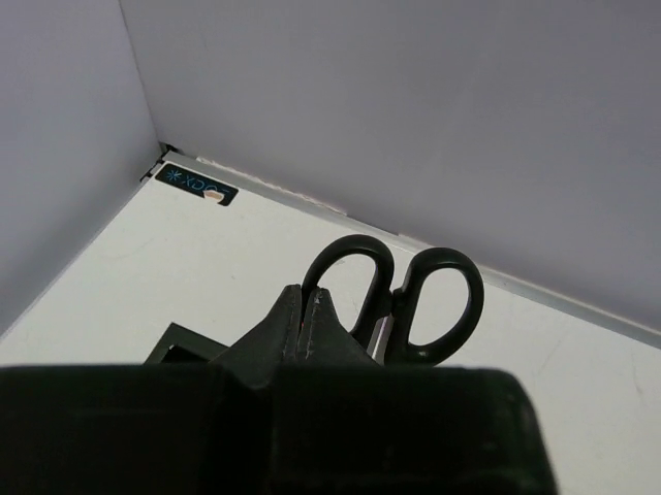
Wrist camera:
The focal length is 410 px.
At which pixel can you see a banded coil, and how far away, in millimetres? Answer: This photo doesn't show any banded coil.
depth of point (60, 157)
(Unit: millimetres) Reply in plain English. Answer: Its depth is about 433 mm.
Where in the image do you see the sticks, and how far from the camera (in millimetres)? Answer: I can't spot any sticks.
